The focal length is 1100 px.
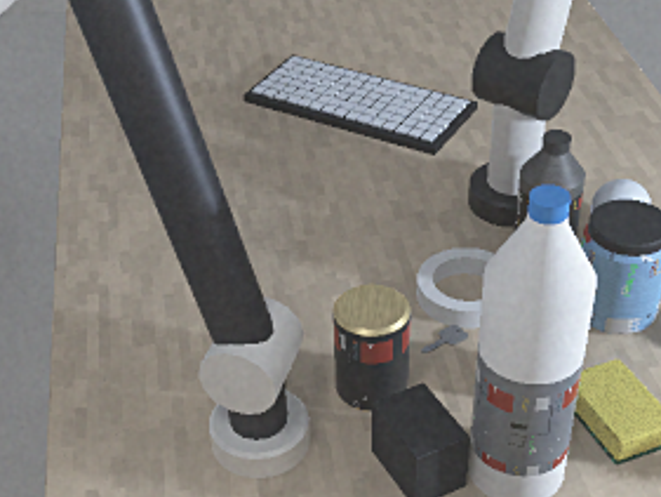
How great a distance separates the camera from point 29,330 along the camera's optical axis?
2362mm

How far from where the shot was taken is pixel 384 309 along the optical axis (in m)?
1.051

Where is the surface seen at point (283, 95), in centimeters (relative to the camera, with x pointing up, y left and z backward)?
(21.3, 6.7, -155.7)

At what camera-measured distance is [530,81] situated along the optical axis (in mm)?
1211

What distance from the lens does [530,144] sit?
4.202ft

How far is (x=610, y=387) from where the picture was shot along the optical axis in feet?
3.516

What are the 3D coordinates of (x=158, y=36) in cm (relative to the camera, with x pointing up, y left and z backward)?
(15.6, 12.7, -81.6)

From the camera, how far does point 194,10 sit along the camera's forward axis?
1.814 metres

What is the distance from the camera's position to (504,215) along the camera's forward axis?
1.315 meters

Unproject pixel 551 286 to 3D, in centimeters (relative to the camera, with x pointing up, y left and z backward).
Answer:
(-2.9, -16.9, -85.4)

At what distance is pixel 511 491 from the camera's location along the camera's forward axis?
3.249 ft

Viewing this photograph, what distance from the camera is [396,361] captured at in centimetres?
106.0
